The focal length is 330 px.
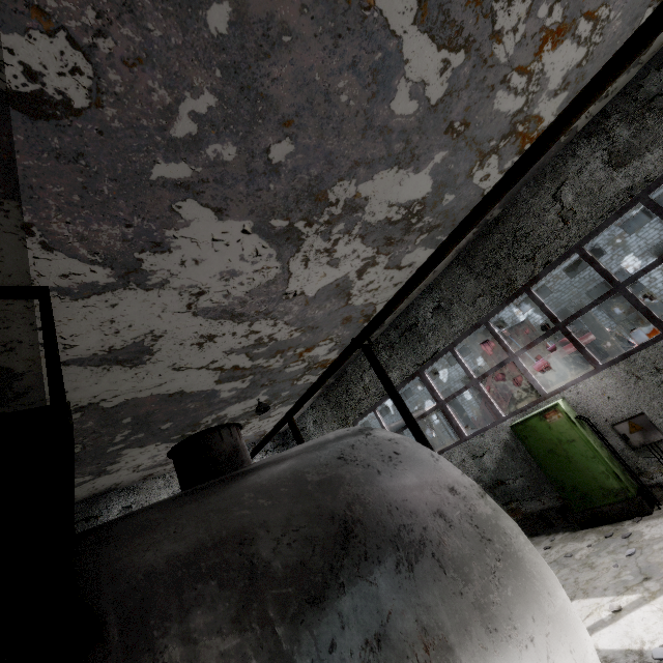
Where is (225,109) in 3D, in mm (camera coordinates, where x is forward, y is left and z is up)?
(3539, 1134, 2372)

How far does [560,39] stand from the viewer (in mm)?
4863

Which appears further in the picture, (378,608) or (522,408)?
(522,408)

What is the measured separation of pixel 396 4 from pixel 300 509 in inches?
192

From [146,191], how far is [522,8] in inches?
204

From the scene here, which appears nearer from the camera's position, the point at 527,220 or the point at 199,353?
the point at 199,353

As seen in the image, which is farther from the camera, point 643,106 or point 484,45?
point 643,106

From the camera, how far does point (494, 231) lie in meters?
8.53

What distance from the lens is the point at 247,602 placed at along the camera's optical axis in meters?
1.65

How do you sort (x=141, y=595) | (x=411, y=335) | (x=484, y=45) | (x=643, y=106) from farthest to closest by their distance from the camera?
(x=411, y=335), (x=643, y=106), (x=484, y=45), (x=141, y=595)

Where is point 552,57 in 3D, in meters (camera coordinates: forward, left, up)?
(5.06, -3.38, 4.18)

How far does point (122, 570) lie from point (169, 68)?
154 inches

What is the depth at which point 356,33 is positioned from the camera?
3.54 m

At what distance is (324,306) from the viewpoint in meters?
8.15

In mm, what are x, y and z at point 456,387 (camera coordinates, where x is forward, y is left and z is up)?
(35250, -13274, -6004)

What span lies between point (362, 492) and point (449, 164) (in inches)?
228

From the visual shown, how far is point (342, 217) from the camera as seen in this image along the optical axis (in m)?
5.80

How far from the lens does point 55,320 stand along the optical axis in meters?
4.75

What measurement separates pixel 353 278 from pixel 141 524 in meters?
6.32

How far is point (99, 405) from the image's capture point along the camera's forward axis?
710 centimetres

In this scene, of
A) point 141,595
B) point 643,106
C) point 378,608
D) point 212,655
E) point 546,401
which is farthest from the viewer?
point 546,401

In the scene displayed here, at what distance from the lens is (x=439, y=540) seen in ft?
7.30

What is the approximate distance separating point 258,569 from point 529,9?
6.62m
